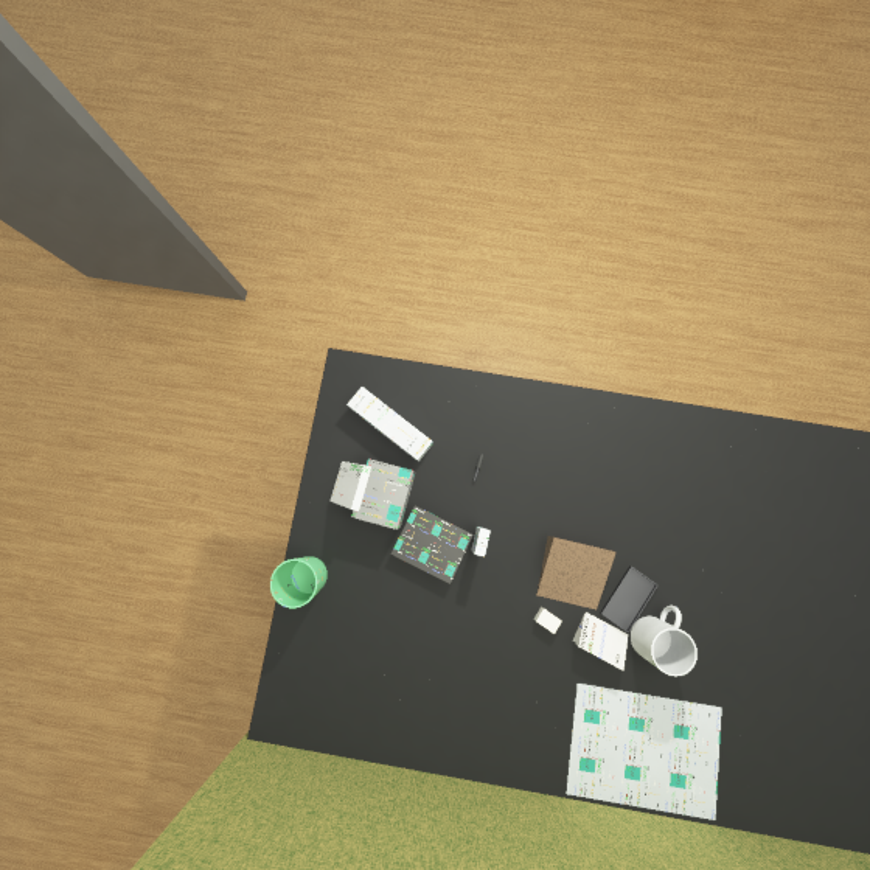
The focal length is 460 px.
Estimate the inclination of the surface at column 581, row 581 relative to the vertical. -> 67 deg
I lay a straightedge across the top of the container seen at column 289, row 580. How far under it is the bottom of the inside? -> 10.1cm
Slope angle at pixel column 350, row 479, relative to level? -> 54 deg
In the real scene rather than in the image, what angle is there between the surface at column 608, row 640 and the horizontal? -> 33 deg
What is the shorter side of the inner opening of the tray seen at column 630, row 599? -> 6.2cm
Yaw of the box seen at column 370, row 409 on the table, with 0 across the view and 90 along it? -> 38 deg
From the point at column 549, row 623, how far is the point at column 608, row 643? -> 12.6cm
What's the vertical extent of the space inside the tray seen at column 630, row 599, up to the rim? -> 0.8cm
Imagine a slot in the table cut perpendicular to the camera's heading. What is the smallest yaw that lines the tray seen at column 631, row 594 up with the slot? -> 54 deg
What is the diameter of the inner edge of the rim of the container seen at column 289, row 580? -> 8.5cm
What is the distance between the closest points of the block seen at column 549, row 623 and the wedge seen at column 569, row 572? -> 2.0cm
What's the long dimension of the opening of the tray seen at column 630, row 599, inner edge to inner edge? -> 11.5cm
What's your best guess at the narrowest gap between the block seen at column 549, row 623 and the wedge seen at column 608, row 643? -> 4.4cm
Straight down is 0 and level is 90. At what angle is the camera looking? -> 9 deg
